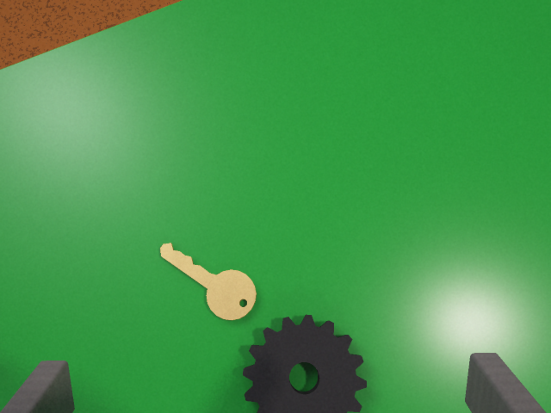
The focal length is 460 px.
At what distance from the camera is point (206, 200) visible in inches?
9.79

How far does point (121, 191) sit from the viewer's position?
25.1 cm

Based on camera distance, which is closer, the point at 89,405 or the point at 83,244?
the point at 89,405

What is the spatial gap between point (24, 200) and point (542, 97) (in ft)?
0.964

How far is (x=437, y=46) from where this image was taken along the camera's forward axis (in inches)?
10.70

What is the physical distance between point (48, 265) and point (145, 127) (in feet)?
0.296

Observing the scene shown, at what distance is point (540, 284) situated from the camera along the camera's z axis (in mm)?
234

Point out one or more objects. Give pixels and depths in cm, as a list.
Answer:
- key (218, 286): 23.3 cm
- gear (313, 351): 21.6 cm

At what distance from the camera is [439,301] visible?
0.232 meters

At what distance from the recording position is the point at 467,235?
24.1 cm

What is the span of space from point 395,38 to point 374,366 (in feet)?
0.610

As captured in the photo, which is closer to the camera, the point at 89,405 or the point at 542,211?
the point at 89,405

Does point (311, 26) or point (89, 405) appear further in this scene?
point (311, 26)

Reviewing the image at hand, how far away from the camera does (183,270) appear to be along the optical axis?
0.773 ft

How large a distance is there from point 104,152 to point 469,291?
208mm

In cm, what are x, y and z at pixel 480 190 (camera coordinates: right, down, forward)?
(11.0, -0.9, 24.8)

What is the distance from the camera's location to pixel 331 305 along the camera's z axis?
0.233 meters

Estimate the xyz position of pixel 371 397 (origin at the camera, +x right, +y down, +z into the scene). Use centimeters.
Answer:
(4.6, 9.2, 22.1)
